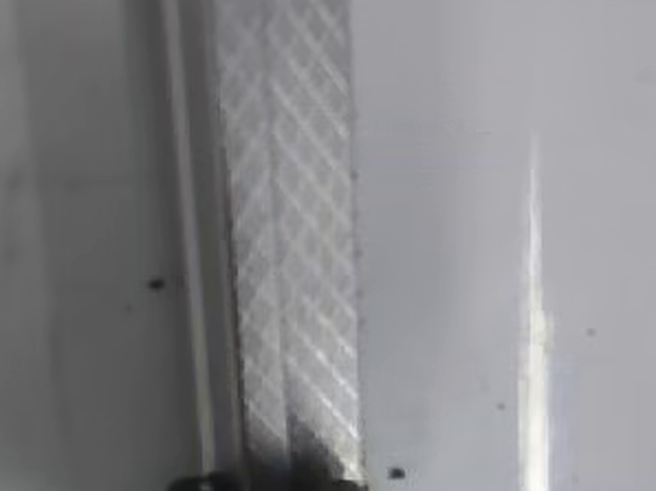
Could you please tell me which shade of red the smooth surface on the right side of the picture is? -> The smooth surface on the right is grey, not red.
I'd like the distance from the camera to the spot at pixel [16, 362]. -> 0.110 meters.
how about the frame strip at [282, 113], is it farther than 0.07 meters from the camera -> Yes.
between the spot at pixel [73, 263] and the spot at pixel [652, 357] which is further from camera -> The spot at pixel [652, 357].
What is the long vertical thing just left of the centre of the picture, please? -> A strip with a crisscross pattern
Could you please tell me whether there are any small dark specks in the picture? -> Yes, a few small dark specks can be seen.
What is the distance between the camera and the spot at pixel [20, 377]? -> 0.111 meters.
